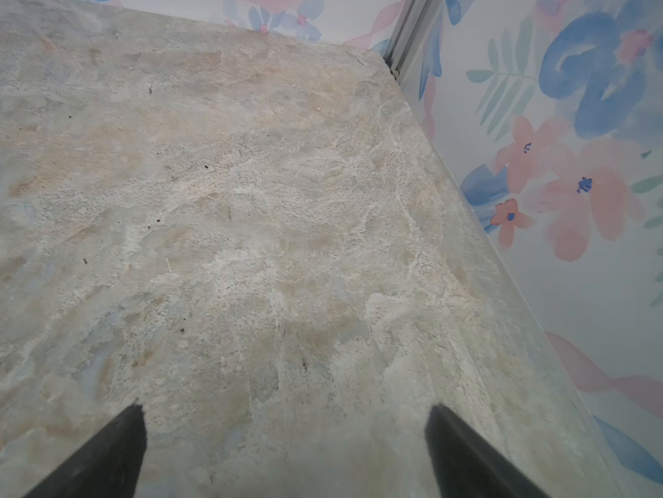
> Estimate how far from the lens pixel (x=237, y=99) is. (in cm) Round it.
about 31 cm
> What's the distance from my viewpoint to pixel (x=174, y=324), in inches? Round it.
about 7 in
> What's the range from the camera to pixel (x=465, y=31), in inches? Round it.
about 16 in
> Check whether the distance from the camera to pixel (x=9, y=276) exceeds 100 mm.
yes
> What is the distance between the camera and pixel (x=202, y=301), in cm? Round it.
about 19 cm
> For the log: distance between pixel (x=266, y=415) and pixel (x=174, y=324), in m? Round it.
about 0.08 m
